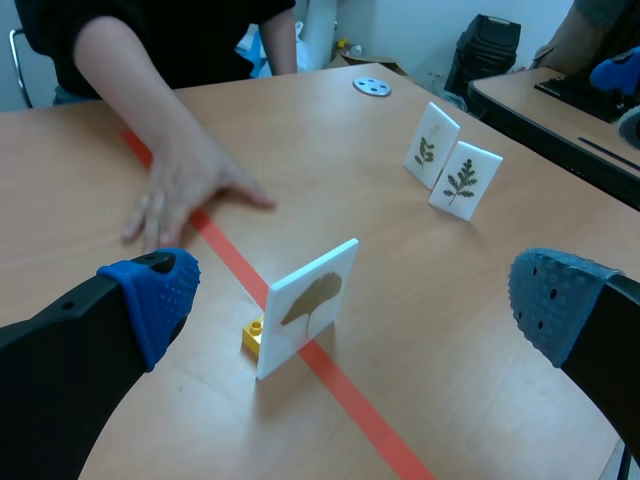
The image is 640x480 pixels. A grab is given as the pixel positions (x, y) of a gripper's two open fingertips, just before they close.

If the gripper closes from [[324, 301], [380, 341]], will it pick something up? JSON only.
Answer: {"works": false, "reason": "misses"}

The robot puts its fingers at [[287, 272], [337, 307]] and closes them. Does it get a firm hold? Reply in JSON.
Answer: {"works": true}

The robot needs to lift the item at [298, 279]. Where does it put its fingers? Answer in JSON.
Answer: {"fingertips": [[288, 267], [342, 309]]}

